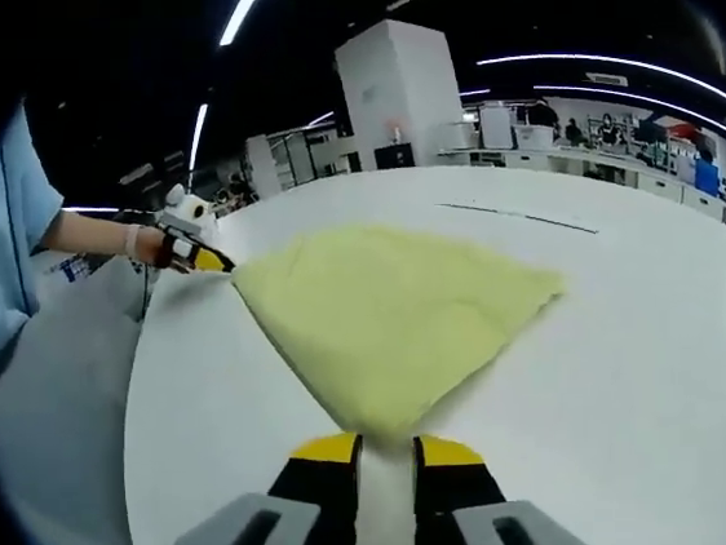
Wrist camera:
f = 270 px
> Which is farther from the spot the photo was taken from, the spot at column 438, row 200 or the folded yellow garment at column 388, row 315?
the spot at column 438, row 200
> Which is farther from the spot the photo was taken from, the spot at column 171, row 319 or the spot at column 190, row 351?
the spot at column 171, row 319
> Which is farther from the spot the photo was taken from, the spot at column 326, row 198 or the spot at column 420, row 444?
the spot at column 326, row 198
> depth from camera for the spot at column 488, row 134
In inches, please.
~79.0 in
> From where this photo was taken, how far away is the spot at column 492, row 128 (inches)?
~76.5 in
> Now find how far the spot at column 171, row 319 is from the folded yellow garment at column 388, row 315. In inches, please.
~12.6 in
